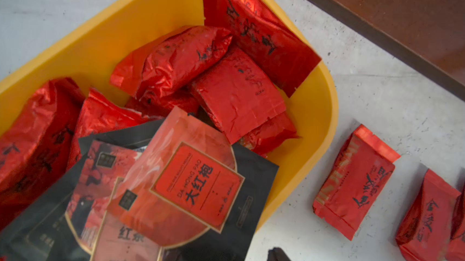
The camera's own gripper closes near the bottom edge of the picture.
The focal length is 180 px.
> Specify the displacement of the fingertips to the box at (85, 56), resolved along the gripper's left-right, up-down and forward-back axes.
Left: 9.3 centimeters / up: 8.8 centimeters / forward: 7.3 centimeters
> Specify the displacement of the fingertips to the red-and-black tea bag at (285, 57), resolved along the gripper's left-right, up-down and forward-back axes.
Right: 4.7 centimeters / up: 8.7 centimeters / forward: 9.9 centimeters
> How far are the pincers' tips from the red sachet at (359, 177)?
17.4 centimeters
